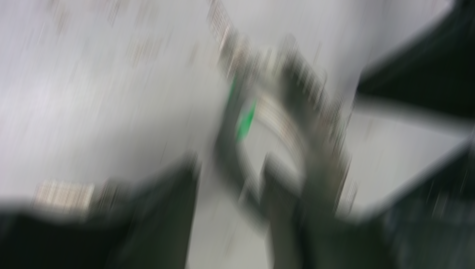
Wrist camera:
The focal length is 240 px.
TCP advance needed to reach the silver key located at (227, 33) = 0.10 m.
